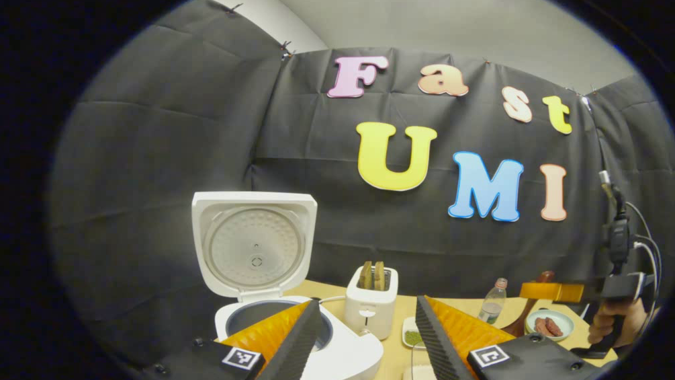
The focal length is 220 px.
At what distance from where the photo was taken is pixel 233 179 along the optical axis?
94.7cm

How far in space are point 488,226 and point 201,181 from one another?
1283mm

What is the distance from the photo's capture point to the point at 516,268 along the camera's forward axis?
69.3 cm

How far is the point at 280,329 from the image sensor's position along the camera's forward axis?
0.09m

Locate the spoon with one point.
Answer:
[528, 306]

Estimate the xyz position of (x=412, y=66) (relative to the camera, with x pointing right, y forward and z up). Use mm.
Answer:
(368, 928, 772)

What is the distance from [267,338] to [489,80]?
132.5cm

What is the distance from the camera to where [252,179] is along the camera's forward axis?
107.0cm

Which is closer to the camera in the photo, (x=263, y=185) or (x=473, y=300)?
(x=473, y=300)

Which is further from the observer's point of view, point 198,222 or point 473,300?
point 473,300

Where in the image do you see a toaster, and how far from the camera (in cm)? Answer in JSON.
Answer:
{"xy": [371, 300], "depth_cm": 46.1}

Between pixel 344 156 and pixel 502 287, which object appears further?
pixel 344 156

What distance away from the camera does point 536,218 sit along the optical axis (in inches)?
26.81

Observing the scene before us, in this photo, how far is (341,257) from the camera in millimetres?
949

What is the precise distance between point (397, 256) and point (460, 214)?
358mm

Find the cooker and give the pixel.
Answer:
(310,360)

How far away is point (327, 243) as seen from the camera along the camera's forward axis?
964 millimetres

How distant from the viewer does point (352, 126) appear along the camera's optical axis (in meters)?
0.97

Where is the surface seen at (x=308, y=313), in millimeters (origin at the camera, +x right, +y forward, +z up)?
(-21, 115, -89)

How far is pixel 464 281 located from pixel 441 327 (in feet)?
3.19
